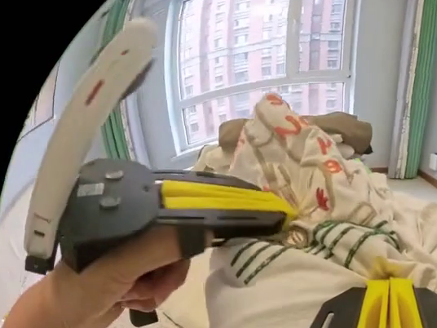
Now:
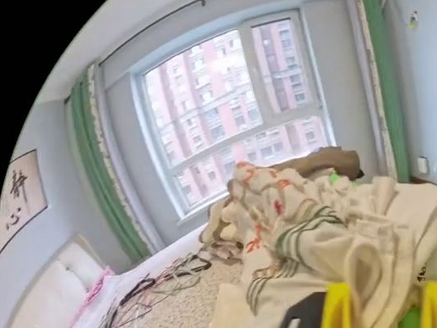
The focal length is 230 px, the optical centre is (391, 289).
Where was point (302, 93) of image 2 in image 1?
[335, 60]
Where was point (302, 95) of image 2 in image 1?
[334, 62]
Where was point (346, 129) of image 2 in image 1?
[368, 103]
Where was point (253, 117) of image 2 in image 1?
[280, 70]
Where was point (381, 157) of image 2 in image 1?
[395, 142]
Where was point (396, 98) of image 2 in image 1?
[428, 88]
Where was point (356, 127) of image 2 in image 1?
[379, 106]
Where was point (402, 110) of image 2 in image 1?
[430, 102]
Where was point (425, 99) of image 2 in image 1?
out of view
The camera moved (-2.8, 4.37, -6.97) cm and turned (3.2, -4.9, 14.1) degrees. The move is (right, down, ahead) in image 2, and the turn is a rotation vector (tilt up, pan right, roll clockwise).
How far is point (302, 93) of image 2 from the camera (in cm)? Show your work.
Match in image 1: (335, 60)
Lens distortion: too large to triangulate
Depth by eye ≈ 206.6 cm
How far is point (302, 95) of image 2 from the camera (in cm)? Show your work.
Match in image 1: (334, 62)
Lens distortion: too large to triangulate
Depth by eye ≈ 208.8 cm
